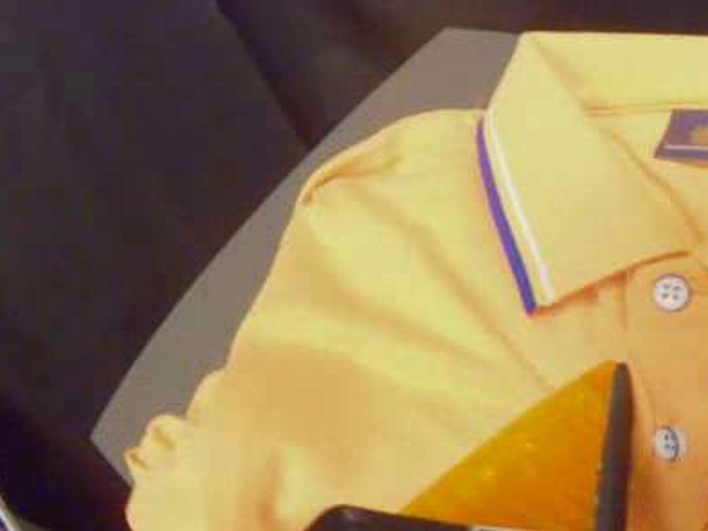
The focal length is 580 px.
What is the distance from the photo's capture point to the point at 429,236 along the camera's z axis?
0.632 ft

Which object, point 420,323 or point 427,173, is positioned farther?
point 427,173

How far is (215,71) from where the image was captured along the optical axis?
0.903 metres

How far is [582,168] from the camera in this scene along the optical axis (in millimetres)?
170

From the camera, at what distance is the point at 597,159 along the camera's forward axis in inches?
6.67

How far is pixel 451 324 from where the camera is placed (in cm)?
16.9

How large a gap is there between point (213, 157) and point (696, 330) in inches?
36.39

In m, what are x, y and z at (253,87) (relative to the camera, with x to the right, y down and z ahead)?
(-0.198, -0.319, 0.959)

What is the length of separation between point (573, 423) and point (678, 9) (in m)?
0.560

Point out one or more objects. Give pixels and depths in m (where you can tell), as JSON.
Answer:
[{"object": "grey board", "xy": [211, 333], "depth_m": 0.217}, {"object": "white button", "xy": [669, 441]}]

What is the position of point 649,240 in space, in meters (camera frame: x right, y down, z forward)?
(0.083, -0.007, 0.149)

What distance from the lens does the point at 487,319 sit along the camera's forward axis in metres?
0.167

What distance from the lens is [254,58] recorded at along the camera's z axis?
0.937 metres

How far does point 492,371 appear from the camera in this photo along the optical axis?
15.5cm

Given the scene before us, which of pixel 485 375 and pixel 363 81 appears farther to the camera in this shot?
pixel 363 81

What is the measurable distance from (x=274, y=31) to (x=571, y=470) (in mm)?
954

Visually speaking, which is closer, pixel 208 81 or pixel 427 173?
pixel 427 173

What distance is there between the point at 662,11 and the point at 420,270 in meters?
0.510
